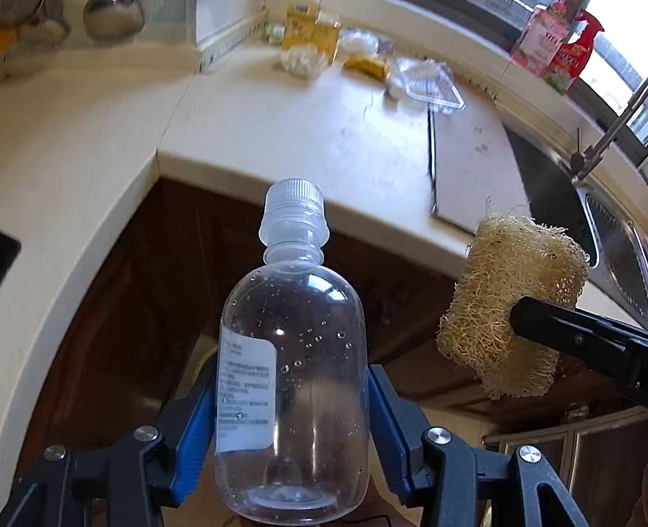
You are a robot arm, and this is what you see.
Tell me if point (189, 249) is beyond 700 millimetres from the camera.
no
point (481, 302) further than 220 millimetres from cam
no
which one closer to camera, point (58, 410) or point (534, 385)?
point (534, 385)
